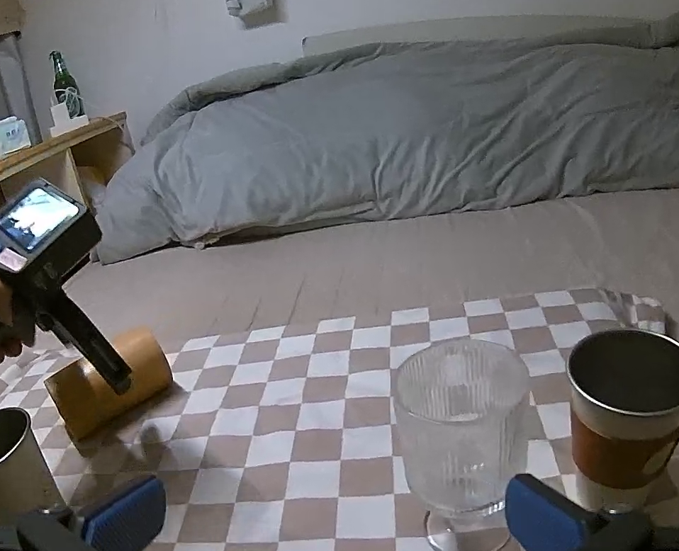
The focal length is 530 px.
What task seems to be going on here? Someone seems to be using handheld grippers to handle or arrange cups and other items on a checkered cloth.
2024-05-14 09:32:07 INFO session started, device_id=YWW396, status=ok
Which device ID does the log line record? The log line records the device ID YWW396.
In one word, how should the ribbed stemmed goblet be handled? Gently
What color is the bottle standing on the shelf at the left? The bottle on the shelf is green.
Nearer to camera: the grey duvet @ (471, 132), or the brown sleeve @ (624, 456)? The brown sleeve is the nearer one.
